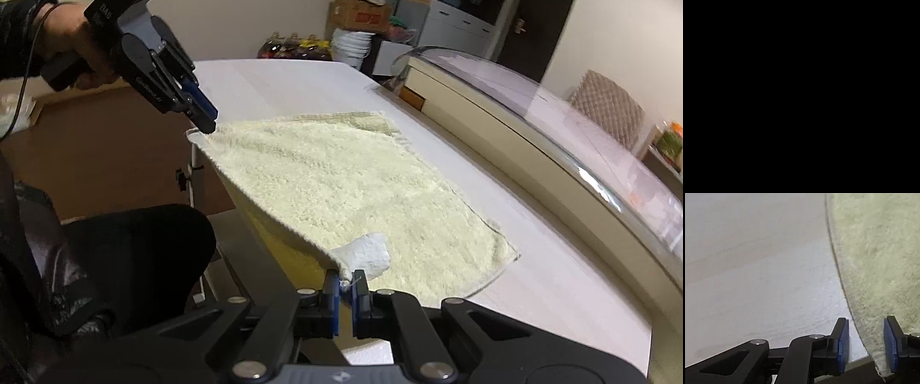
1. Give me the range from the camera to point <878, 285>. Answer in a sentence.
Its depth is about 7 inches.
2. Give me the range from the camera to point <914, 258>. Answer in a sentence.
Its depth is about 8 inches.
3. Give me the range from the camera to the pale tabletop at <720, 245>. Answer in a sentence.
Its depth is about 10 inches.
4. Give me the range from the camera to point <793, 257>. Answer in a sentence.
Its depth is about 9 inches.
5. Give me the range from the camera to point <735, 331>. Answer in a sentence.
Its depth is about 8 inches.
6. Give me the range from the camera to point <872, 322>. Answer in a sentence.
Its depth is about 6 inches.
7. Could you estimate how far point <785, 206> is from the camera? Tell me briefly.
Estimated at 11 inches.
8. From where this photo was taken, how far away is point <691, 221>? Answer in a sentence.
It's roughly 12 inches from the lens.
